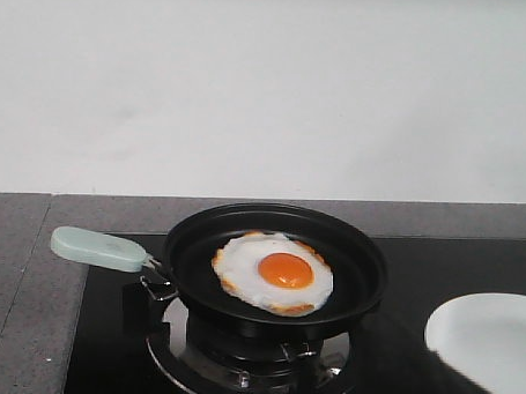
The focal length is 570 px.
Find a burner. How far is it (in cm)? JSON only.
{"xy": [239, 374], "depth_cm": 41.4}
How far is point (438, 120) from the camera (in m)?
0.667
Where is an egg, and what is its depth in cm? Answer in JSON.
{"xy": [271, 270], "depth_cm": 42.1}
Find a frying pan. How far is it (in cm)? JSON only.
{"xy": [353, 255], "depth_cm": 45.1}
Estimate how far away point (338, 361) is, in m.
0.438
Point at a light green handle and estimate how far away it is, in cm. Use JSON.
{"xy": [75, 244], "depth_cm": 37.1}
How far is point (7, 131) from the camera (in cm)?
65.2
